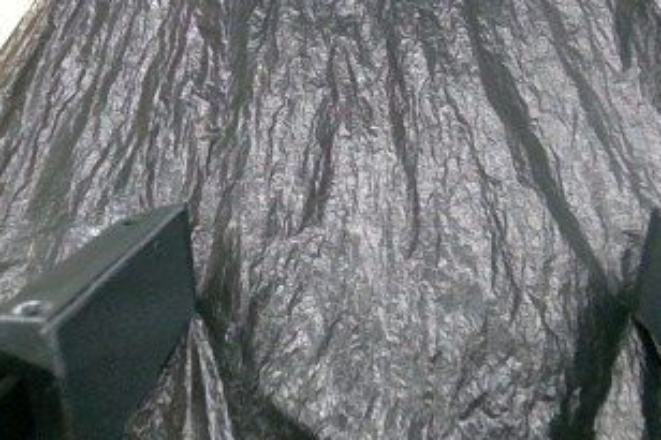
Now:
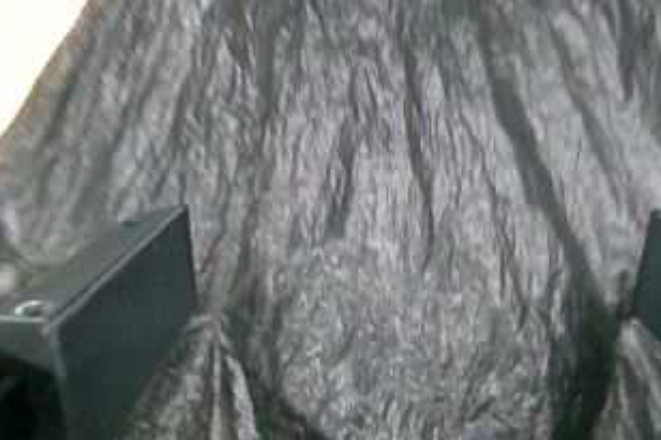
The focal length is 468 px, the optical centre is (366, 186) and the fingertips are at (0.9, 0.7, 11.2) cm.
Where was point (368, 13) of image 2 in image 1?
out of view
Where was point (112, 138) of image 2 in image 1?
[73, 126]
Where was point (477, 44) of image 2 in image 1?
[463, 17]
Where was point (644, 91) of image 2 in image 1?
[643, 59]
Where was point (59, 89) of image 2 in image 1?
[14, 75]
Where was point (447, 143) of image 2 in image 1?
[432, 122]
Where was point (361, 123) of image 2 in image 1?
[341, 104]
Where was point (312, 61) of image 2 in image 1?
[288, 41]
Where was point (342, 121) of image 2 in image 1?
[320, 102]
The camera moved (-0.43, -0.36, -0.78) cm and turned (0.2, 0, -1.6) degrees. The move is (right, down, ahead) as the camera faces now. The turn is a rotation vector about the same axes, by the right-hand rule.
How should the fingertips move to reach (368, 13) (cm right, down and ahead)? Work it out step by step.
Match in image 1: out of view, so can't triangulate
Depth: about 13.8 cm
Right of the camera = (x - centre x) * depth / focal length = (368 - 366) * 13.8 / 468 = 0.1 cm
Down from the camera = (y - centre y) * depth / focal length = (13 - 186) * 13.8 / 468 = -5.1 cm
From the fingertips = (right, down, depth) - fingertips = (0.1, -5.1, 13.8) - (0.9, 0.7, 11.2) = (-0.8, -5.8, 2.6) cm
Between the fingers? no
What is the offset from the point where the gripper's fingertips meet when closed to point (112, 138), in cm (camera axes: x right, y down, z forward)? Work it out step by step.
Match in image 1: (73, 126)
Lens distortion: small
Corrected for the turn = (73, 126) rotated by (-0.2, 0, 1.6) degrees = (75, 120)
Disparity in x = 75 - 112 = -37 px
Pixels from centre = 75 - 366 = -291 px
Depth = (focal length * move right - pixels from centre * move ahead) / disparity = (468 * (-0.43) - (-291) * (-0.78)) / (-37) = (-201.24 - 226.98) / (-37) = -428.22 / (-37) = 11.6 cm
Right of the camera = (x - centre x) * depth / focal length = (112 - 366) * 11.6 / 468 = -6.3 cm
Down from the camera = (y - centre y) * depth / focal length = (138 - 186) * 11.6 / 468 = -1.2 cm
From the fingertips = (right, down, depth) - fingertips = (-6.3, -1.2, 11.6) - (0.9, 0.7, 11.2) = (-7.2, -1.9, 0.4) cm
Between the fingers? no
